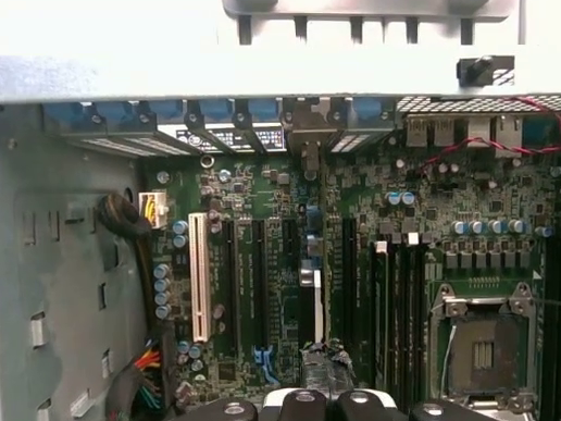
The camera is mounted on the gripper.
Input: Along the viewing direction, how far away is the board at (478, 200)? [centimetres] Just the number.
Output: 28.9
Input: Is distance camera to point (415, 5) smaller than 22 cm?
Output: No.
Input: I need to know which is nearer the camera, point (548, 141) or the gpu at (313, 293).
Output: gpu at (313, 293)
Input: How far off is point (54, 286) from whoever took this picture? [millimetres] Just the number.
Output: 195
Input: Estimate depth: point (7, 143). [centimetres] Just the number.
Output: 16.8
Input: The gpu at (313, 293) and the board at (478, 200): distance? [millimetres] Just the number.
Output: 145
